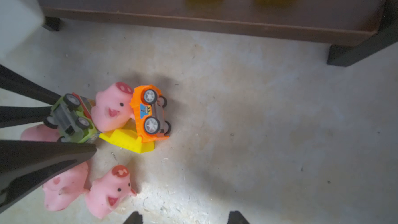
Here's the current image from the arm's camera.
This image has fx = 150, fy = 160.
How far must you still advance to be level with the green truck seen at column 70, row 118?
[A] 0.054 meters
[B] 0.025 meters
[C] 0.116 meters
A

How far must you still advance to be level with the yellow tipper seen at column 128, row 141?
[A] 0.044 meters
[B] 0.193 meters
[C] 0.021 meters
[D] 0.092 meters
A

How far must you still advance to be level with the orange truck seen at column 152, row 112?
[A] 0.067 meters
[B] 0.046 meters
[C] 0.096 meters
[D] 0.032 meters
B

